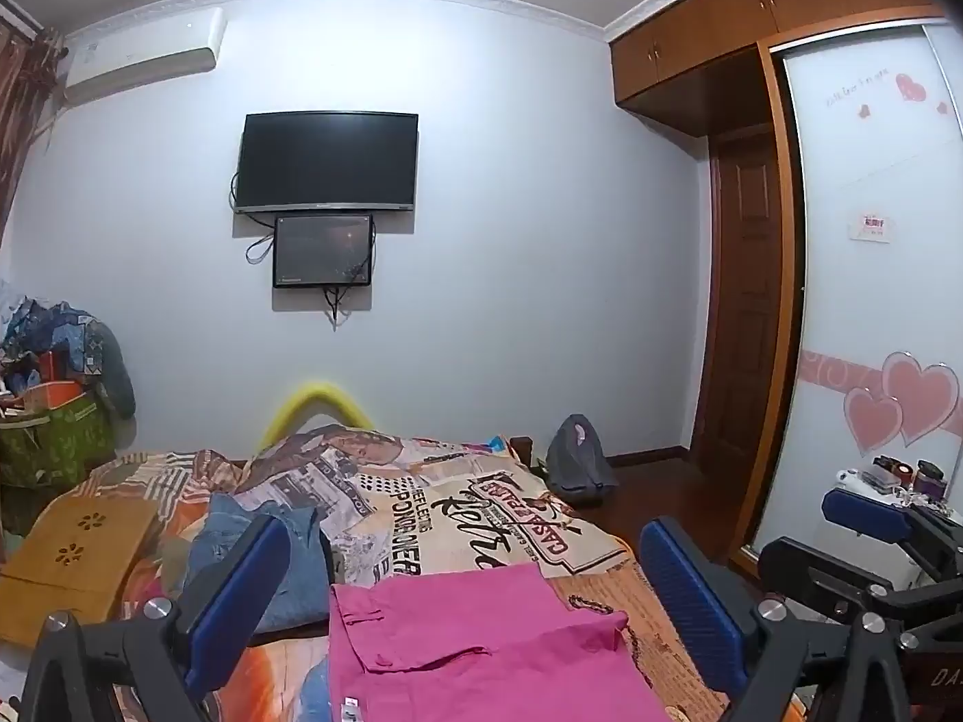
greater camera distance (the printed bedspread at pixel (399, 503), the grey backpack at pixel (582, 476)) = grey backpack
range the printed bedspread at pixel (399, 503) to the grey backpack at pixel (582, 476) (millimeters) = 1163
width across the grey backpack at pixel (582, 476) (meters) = 0.282
